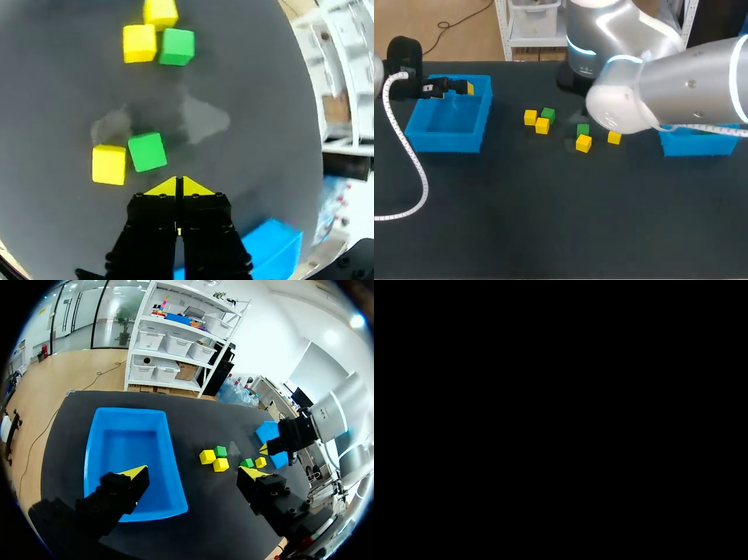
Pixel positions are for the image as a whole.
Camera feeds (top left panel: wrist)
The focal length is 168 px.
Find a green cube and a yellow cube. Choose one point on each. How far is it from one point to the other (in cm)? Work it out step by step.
Green cube: pixel (148, 152), depth ≈ 14.0 cm
Yellow cube: pixel (109, 163), depth ≈ 13.3 cm
Gap across the image ≈ 3.6 cm
Depth gap = 14.0 - 13.3 = 0.7 cm
Straight-line distance = √(gap across the image² + depth gap²) = √(3.6² + 0.7²) = 3.7 cm
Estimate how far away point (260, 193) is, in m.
0.205
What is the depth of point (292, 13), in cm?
116.3
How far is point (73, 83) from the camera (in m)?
0.150
